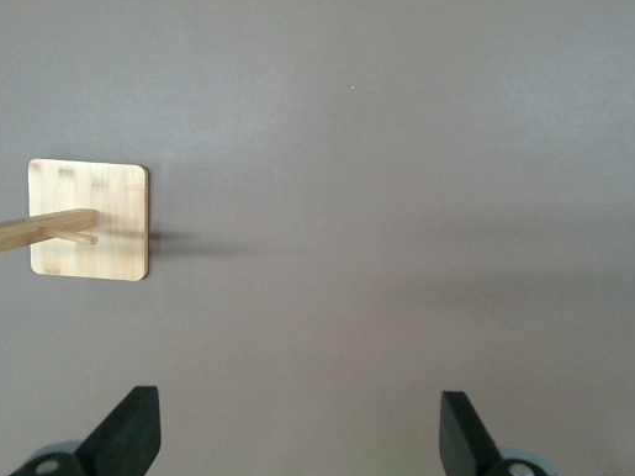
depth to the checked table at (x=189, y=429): No checked table visible
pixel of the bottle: Can't see any bottle
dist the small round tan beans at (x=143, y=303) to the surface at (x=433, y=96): Not in view
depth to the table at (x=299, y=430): 709 mm
